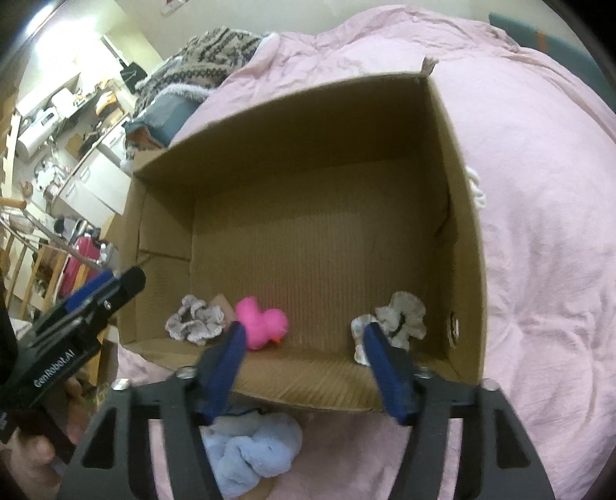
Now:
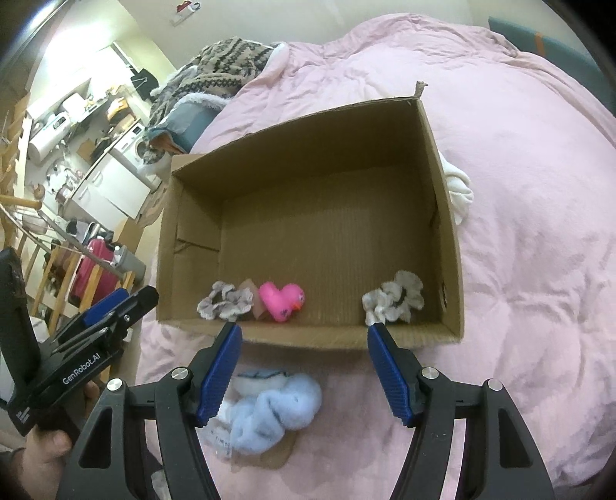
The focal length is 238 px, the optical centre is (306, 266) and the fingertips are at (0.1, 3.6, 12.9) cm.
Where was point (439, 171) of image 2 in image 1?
[457, 159]
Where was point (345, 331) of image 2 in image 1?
[329, 369]
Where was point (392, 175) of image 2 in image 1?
[392, 171]
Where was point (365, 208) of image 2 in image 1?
[359, 212]
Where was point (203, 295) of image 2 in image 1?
[171, 311]
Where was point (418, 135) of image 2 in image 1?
[428, 118]
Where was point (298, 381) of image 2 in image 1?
[274, 424]
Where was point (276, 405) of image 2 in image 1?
[247, 455]
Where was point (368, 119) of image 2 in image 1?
[366, 99]
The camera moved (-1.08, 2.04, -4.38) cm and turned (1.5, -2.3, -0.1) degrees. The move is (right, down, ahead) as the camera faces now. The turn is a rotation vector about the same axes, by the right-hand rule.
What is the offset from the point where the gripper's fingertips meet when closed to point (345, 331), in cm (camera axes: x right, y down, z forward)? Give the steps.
Match in image 1: (329, 369)
Lens distortion: too large to triangulate
Depth by eye ≈ 18.8 cm
Right of the camera ≈ 3.2 cm
Down from the camera ≈ 5.3 cm
Offset = (right, down, depth) − fingertips = (3.2, 5.3, 18.8) − (0.1, 3.6, 12.9) = (3.1, 1.7, 5.9) cm
Would closing now pinch that exact spot? no
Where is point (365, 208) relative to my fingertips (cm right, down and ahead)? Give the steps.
Match in image 1: (359, 212)
Lens distortion: too large to triangulate
Depth by eye ≈ 24.8 cm
Right of the camera ≈ 6.5 cm
Down from the camera ≈ -6.4 cm
Offset = (right, down, depth) − fingertips = (6.5, -6.4, 24.8) − (0.1, 3.6, 12.9) = (6.4, -10.0, 11.9) cm
Would closing now pinch that exact spot? no
